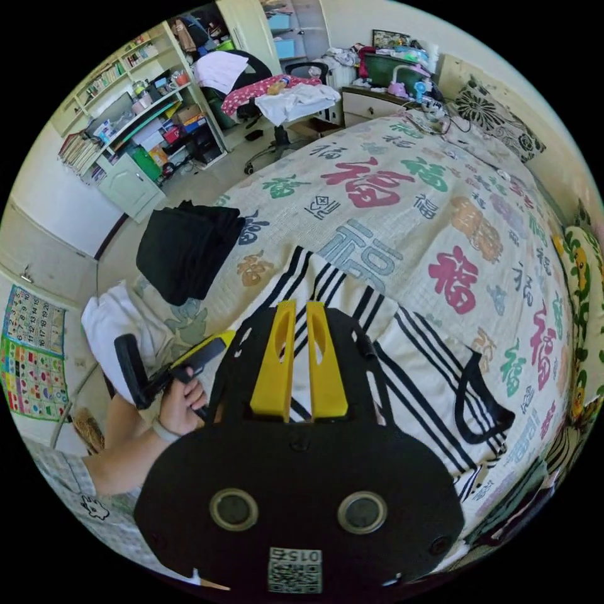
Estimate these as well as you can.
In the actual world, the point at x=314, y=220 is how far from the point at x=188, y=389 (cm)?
36.9 centimetres
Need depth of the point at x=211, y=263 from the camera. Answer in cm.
31.6 centimetres
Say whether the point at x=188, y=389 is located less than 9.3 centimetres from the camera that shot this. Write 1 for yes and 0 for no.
0
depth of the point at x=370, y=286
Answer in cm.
27.6 centimetres
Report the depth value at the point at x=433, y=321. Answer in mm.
250 millimetres
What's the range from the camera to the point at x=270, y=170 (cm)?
41.6 centimetres
